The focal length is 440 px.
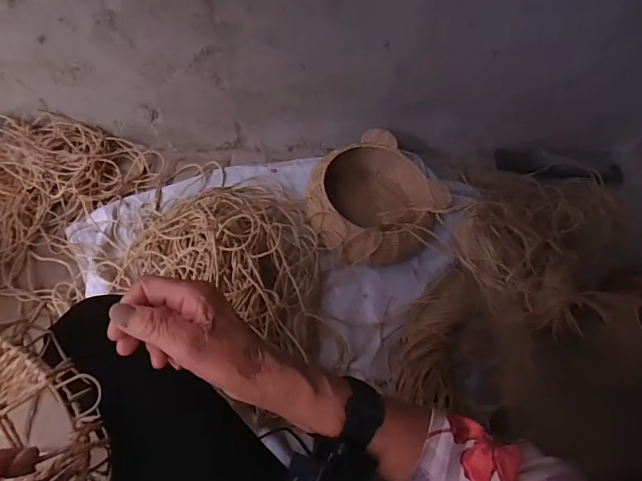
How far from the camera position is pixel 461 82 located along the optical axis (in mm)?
1492

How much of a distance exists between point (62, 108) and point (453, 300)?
3.499ft

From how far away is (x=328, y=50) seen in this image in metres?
1.100

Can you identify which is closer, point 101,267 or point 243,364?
point 243,364

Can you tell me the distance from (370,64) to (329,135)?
0.754 feet

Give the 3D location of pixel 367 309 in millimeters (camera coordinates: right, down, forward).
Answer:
(106, 163, 1042)

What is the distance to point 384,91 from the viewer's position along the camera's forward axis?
1168mm

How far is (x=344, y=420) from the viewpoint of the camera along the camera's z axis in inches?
12.29

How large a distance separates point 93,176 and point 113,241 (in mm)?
215

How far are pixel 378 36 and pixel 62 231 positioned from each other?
890 millimetres

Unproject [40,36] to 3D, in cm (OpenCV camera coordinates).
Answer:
(-59.7, -43.5, 87.6)

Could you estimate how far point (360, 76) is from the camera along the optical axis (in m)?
1.148

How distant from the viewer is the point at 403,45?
1065 millimetres

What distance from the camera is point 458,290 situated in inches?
40.06

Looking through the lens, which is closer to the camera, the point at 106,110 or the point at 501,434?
the point at 501,434

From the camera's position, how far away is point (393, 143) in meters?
1.149

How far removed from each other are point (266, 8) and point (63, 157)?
0.652 meters

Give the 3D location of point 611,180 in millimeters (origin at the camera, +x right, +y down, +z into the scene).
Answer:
(866, -182, 1397)

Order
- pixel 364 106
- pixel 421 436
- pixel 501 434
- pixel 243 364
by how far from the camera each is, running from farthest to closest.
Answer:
pixel 364 106, pixel 501 434, pixel 421 436, pixel 243 364

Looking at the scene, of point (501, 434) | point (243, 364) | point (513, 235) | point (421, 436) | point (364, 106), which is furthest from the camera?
point (364, 106)

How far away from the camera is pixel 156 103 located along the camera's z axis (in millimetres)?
1070

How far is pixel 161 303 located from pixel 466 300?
2.703ft

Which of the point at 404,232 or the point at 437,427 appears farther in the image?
the point at 404,232
